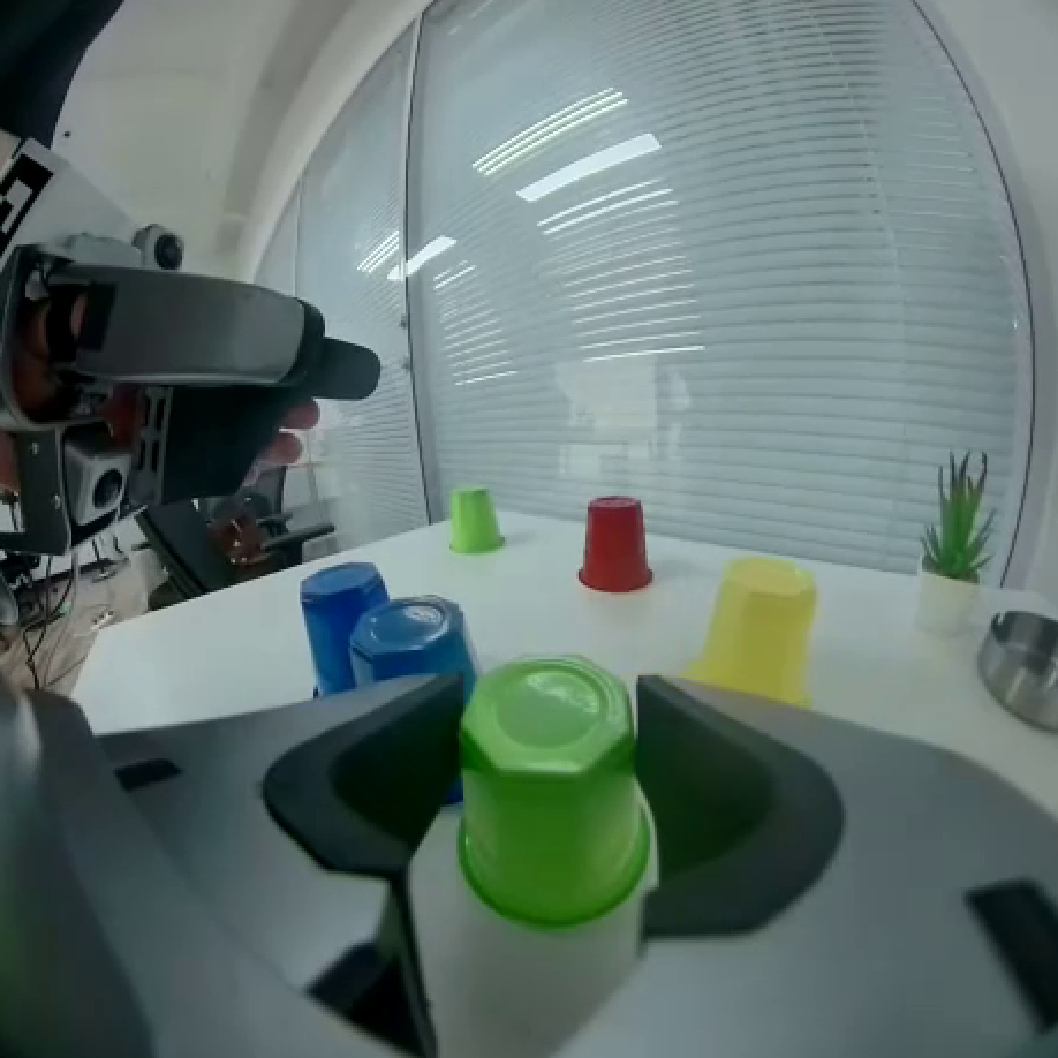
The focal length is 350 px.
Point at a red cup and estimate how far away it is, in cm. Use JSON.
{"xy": [614, 540], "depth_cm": 30.4}
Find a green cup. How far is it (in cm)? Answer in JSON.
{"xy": [549, 830], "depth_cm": 6.7}
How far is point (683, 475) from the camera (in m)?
0.477
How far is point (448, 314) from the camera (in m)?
0.679
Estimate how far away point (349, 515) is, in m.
1.275
